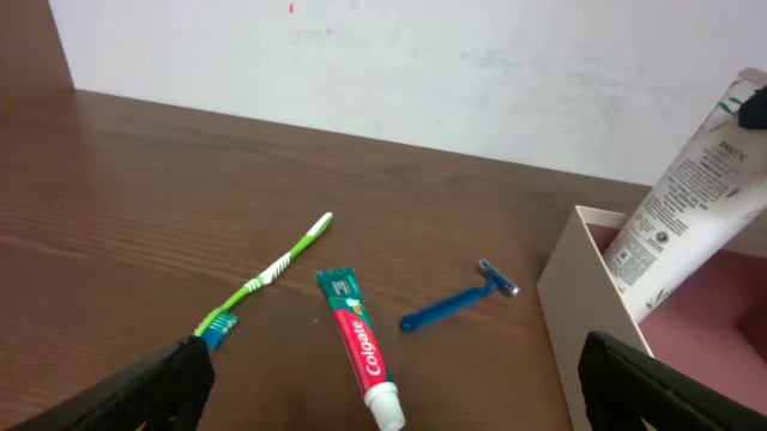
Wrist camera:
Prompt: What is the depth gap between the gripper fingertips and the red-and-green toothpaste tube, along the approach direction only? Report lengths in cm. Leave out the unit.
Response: 19.8

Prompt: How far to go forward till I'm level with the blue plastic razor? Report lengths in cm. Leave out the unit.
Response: 19.1

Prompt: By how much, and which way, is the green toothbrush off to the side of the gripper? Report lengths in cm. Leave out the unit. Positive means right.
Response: -11.9

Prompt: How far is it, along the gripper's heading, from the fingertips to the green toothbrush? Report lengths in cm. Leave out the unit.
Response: 14.5

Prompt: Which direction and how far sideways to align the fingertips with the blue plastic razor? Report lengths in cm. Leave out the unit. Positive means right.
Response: 5.4

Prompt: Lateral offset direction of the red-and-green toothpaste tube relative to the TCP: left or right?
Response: left

